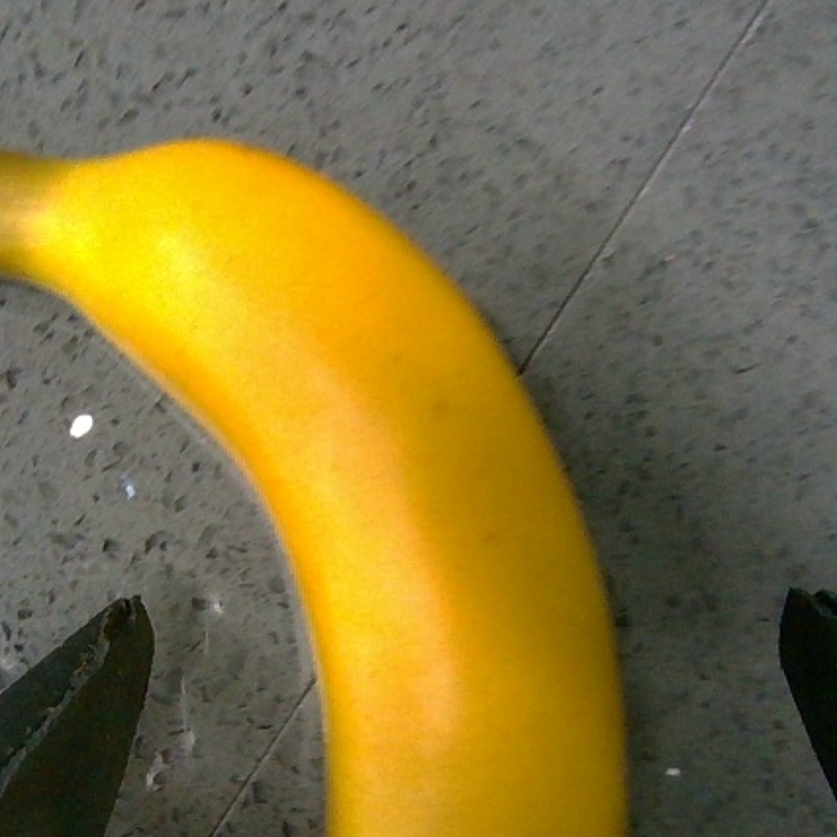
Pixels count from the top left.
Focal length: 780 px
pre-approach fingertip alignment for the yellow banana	left by 0.9 cm, up by 2.9 cm
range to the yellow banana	8.8 cm
